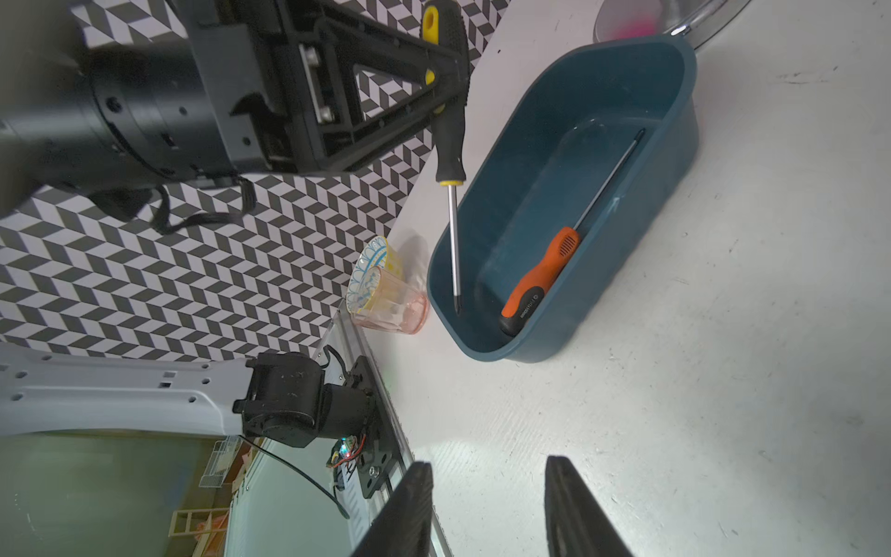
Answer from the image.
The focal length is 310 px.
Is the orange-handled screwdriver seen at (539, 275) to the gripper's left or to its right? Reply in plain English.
Right!
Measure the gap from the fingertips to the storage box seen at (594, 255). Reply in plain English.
14.9 centimeters.
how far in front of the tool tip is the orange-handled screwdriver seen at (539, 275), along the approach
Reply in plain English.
About 18.1 centimeters along the axis.
